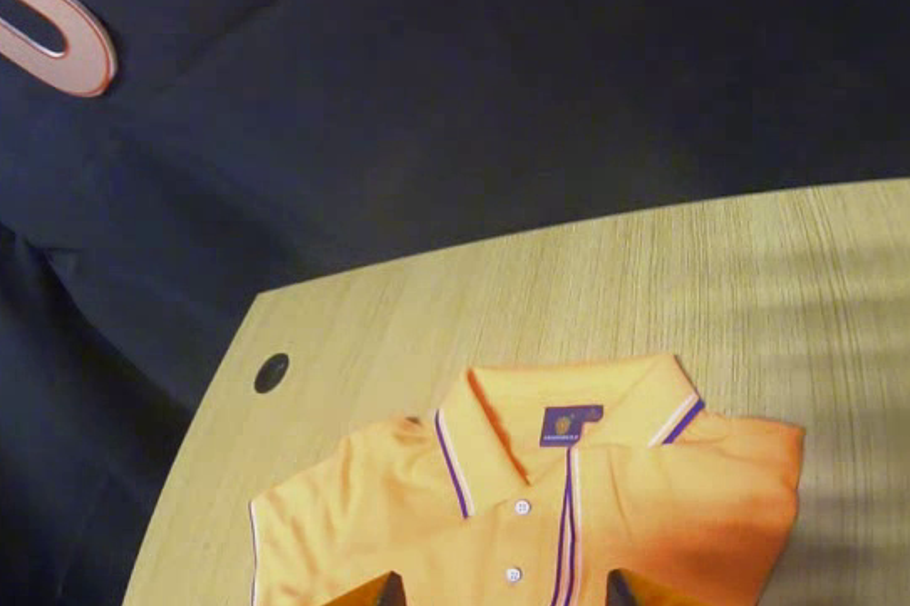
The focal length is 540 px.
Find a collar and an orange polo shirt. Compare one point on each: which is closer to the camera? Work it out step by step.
Collar: pixel (488, 422), depth ≈ 32.7 cm
Orange polo shirt: pixel (570, 477), depth ≈ 26.9 cm
Compare the depths: 26.9 < 32.7
Closer: orange polo shirt
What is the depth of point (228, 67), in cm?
33.0
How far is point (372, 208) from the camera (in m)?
0.480
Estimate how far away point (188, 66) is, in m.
0.330
